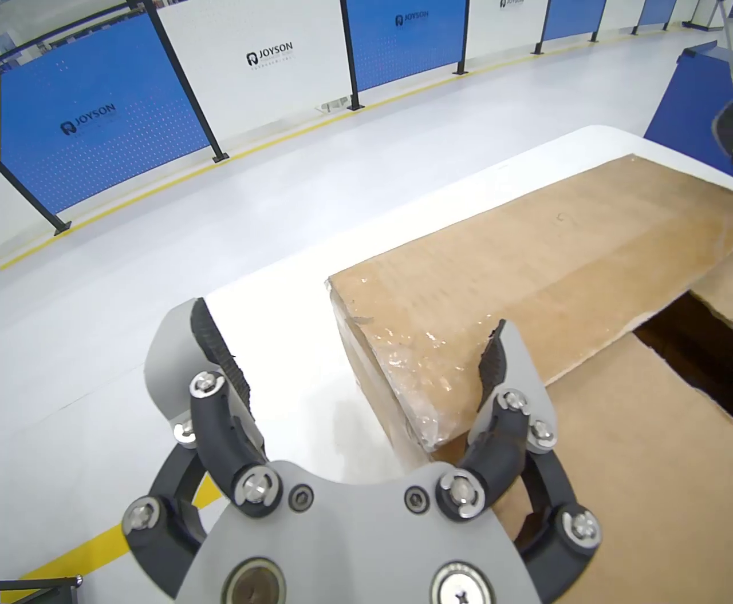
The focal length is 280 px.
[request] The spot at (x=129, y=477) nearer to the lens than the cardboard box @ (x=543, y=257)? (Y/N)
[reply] N
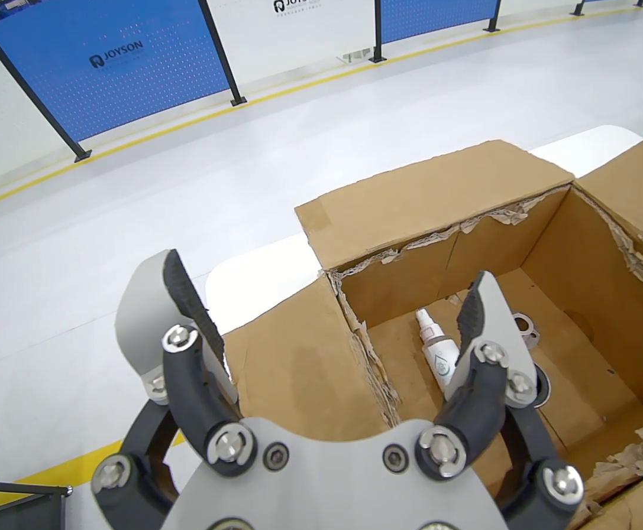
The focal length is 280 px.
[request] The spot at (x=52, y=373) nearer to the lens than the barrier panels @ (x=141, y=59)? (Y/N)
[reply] Y
